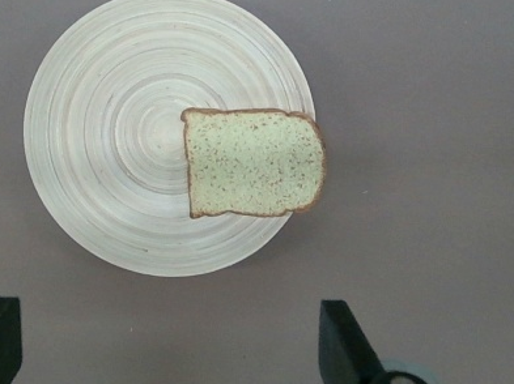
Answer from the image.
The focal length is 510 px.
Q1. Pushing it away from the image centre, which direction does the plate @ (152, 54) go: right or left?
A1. left

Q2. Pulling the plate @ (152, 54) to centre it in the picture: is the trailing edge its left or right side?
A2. left

